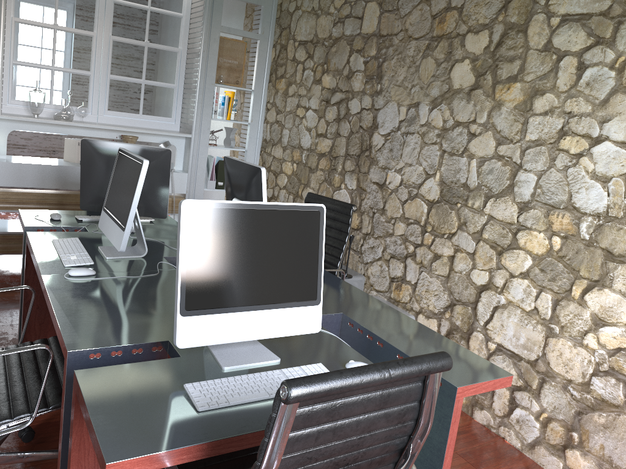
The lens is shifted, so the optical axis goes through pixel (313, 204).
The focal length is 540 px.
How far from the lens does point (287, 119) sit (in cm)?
477

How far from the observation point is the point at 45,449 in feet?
7.34

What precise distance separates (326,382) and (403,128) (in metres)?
2.70

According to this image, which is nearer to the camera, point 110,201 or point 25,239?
point 110,201

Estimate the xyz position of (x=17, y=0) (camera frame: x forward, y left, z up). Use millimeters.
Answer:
(4238, 2314, 1599)

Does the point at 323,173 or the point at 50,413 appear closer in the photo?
the point at 50,413

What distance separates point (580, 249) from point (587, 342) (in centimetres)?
41

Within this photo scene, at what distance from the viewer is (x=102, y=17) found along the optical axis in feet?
14.9

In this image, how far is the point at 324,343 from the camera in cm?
186

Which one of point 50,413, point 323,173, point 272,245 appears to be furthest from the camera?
point 323,173

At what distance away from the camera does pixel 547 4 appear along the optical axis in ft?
8.68

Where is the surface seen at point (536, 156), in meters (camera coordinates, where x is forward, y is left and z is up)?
(2.67, -1.10, 0.24)

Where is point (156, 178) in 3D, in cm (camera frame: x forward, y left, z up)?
(303, 87, 15)

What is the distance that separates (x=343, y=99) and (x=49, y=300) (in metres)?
2.70

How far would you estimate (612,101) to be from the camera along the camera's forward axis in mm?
2353

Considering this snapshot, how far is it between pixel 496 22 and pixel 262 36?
259 cm

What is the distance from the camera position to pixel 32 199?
4.23 meters

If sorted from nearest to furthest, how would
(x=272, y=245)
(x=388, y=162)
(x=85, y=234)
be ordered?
(x=272, y=245) → (x=85, y=234) → (x=388, y=162)

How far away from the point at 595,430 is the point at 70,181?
156 inches

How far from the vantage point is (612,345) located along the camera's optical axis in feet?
7.66

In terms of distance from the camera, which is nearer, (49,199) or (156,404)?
(156,404)

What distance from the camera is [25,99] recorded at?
441cm

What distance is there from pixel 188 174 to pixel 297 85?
126 centimetres
